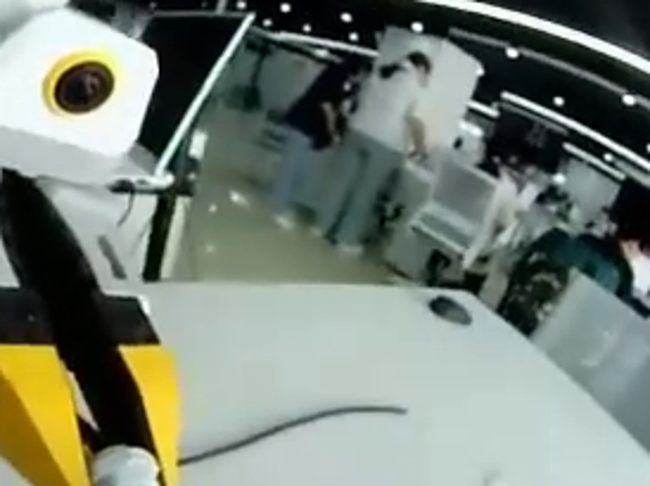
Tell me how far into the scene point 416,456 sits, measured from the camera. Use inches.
20.7
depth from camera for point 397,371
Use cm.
69.9
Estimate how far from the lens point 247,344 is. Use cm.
60.2
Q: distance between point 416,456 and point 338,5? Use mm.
5419
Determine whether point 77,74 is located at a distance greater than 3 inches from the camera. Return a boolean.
True
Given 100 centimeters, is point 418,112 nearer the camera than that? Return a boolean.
False
